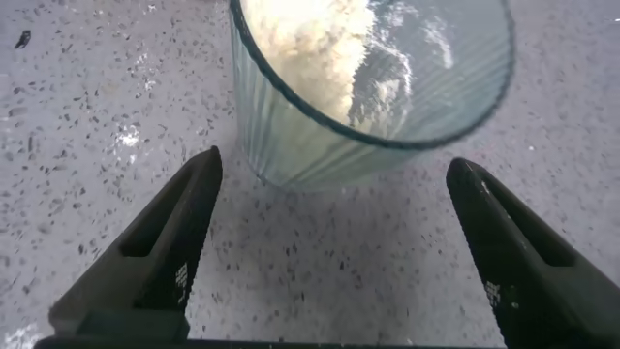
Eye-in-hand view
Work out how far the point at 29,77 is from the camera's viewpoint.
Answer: Roughly 15.6 centimetres.
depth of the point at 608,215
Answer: About 23.5 centimetres.
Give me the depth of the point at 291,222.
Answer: The camera is 17.4 centimetres from the point at 291,222.
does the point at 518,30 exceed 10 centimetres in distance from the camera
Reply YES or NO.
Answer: YES
